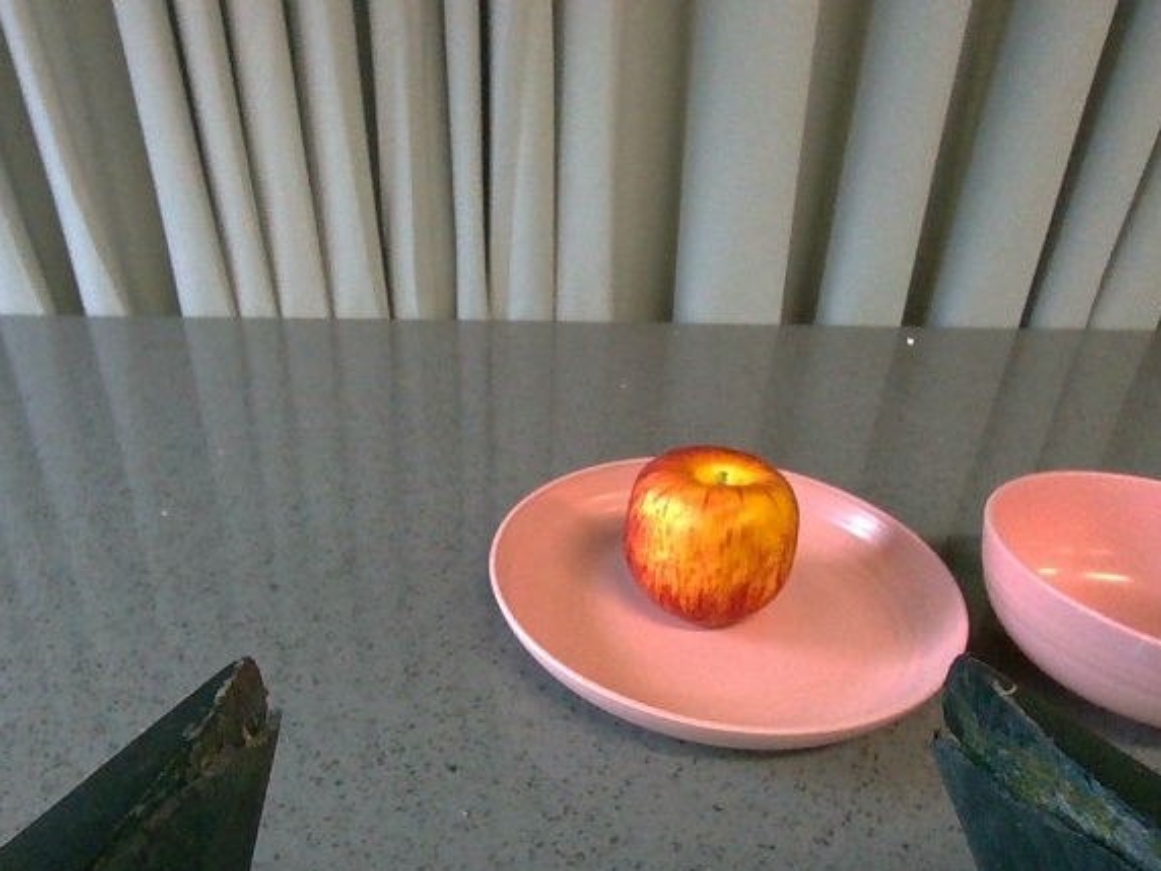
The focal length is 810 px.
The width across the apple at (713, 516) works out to 0.07 metres.
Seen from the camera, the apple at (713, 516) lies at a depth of 0.31 metres.
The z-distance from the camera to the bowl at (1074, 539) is 0.36 metres.
